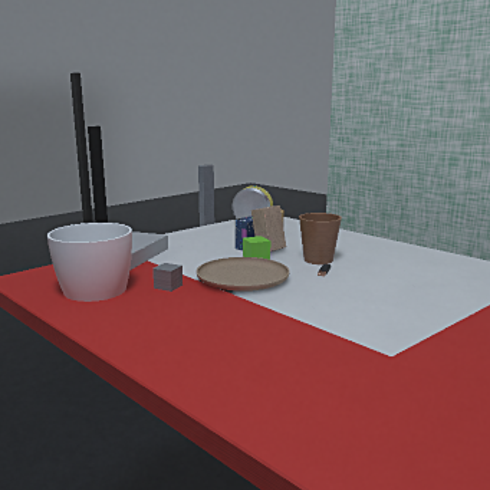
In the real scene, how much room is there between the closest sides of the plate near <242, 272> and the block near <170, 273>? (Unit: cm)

2.3 cm.

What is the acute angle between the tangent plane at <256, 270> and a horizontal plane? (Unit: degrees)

2 degrees.

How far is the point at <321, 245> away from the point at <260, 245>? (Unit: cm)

10.1 cm.

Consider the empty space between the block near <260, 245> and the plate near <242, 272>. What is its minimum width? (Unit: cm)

1.0 cm.

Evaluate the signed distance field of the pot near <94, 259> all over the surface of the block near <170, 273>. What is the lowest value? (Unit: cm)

3.3 cm.

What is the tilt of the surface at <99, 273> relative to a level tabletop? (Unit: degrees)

80 degrees.

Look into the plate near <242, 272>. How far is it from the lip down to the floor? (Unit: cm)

1.1 cm.

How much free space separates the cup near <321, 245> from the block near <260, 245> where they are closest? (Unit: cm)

5.3 cm.

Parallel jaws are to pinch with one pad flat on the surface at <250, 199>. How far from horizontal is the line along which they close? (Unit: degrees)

1 degree.

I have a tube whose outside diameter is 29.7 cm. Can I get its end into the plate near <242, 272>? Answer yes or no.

No.

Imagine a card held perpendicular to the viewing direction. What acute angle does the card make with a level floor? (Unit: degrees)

75 degrees.

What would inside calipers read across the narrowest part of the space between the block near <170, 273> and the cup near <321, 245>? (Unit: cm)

22.5 cm.

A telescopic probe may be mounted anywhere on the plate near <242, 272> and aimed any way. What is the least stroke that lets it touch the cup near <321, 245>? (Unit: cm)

6.4 cm.

